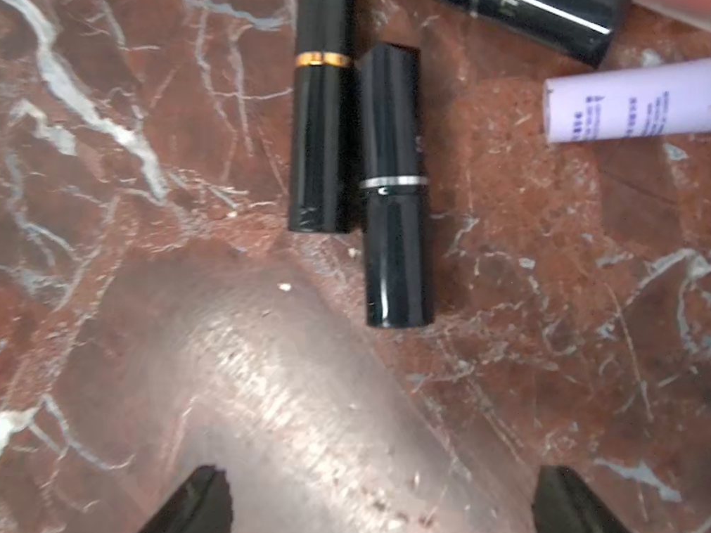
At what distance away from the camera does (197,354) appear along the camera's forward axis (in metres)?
0.172

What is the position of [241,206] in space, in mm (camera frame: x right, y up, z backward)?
(-39, 20, -166)

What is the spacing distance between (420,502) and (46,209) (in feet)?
0.559

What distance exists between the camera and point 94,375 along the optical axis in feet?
0.606

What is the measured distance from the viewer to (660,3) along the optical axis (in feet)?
0.384

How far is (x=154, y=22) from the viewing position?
0.576 feet

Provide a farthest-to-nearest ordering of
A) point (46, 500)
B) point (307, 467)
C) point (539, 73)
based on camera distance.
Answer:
point (46, 500)
point (307, 467)
point (539, 73)

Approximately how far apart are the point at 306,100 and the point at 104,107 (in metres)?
0.093

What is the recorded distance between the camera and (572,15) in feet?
0.379

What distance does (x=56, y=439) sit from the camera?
190 mm

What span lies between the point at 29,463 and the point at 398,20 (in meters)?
0.203

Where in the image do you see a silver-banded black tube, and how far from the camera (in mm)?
(395, 184), 130 mm

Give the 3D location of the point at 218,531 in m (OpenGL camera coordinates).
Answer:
(-0.026, -0.046, -0.097)

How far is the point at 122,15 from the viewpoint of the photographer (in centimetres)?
18.0

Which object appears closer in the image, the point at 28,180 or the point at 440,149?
the point at 440,149

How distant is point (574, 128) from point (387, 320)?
0.070 metres

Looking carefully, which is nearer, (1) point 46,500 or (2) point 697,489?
(2) point 697,489

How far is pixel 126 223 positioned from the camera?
18.0 cm
